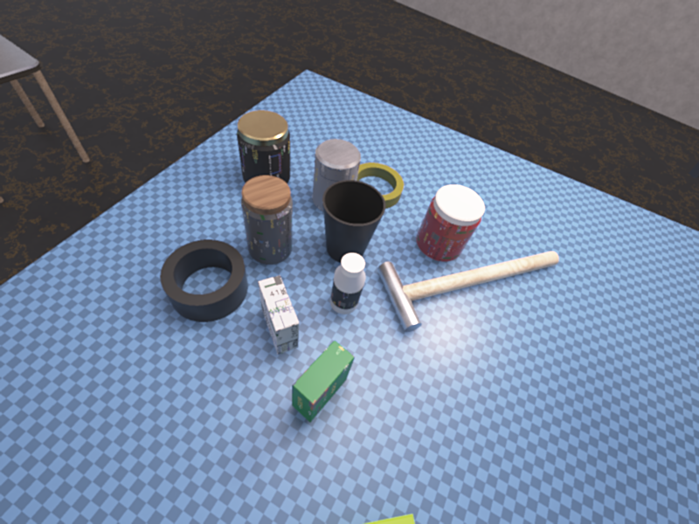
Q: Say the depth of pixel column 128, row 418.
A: ~422 millimeters
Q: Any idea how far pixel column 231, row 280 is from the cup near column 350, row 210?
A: ~217 millimeters
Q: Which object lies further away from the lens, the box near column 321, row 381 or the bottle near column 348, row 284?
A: the bottle
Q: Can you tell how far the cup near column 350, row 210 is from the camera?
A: ~587 millimeters
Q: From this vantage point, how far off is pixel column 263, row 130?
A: ~582 millimeters
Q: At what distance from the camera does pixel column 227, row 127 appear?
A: ~756 millimeters
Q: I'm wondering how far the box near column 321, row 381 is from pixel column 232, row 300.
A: ~182 millimeters
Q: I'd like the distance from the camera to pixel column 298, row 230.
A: ~619 millimeters
